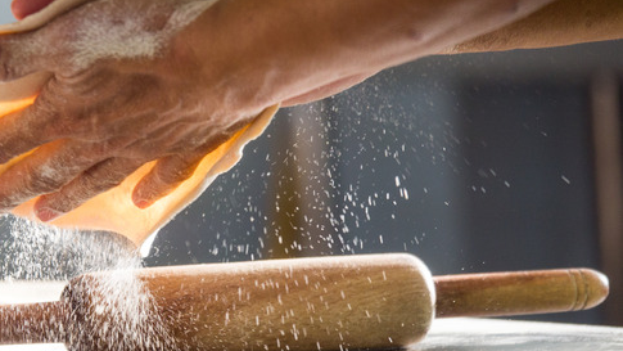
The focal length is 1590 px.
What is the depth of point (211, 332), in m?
0.869
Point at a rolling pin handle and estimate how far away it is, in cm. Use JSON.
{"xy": [519, 292], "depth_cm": 97.2}
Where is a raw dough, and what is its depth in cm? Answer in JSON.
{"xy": [17, 94], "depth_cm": 89.7}
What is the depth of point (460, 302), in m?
0.960
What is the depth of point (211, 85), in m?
0.812
